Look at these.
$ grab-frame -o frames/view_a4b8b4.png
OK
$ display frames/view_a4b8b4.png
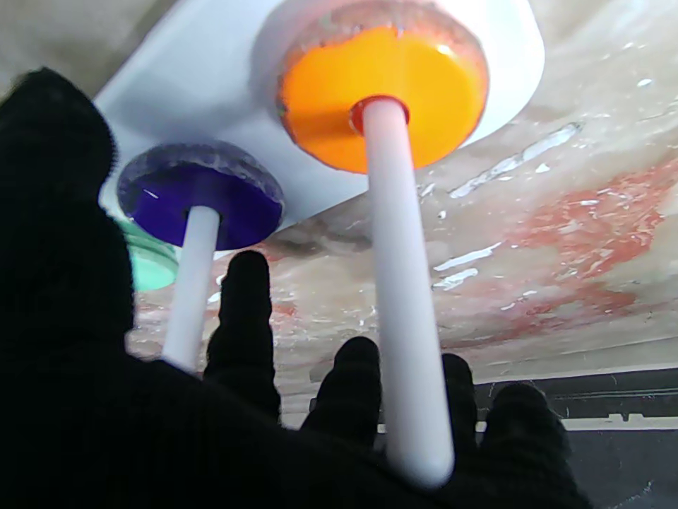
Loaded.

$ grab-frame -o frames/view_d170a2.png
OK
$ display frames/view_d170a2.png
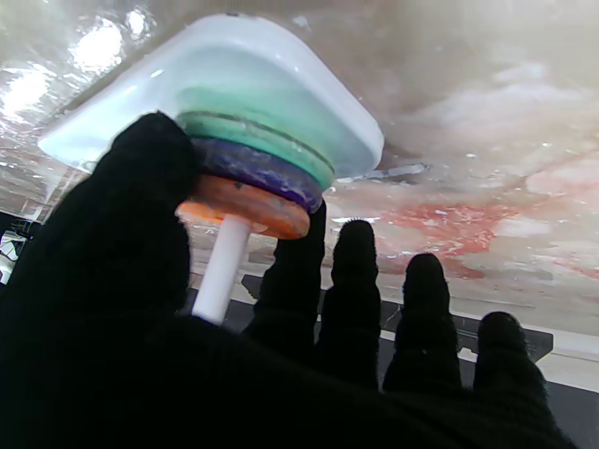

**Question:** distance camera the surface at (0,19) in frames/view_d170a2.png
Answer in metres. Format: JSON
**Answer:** {"answer_m": 0.115}

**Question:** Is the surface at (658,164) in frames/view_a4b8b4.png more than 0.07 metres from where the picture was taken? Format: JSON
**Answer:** {"answer": true}

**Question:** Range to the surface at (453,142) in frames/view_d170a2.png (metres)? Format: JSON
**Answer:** {"answer_m": 0.115}

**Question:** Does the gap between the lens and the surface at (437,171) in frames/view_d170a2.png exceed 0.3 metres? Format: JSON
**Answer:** {"answer": false}

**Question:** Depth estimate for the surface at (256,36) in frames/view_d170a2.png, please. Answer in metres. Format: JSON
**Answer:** {"answer_m": 0.085}

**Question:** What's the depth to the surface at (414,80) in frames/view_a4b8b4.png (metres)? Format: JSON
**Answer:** {"answer_m": 0.087}

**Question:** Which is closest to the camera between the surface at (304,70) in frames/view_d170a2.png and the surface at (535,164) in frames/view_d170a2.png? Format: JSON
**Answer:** {"answer": "surface at (304,70) in frames/view_d170a2.png"}

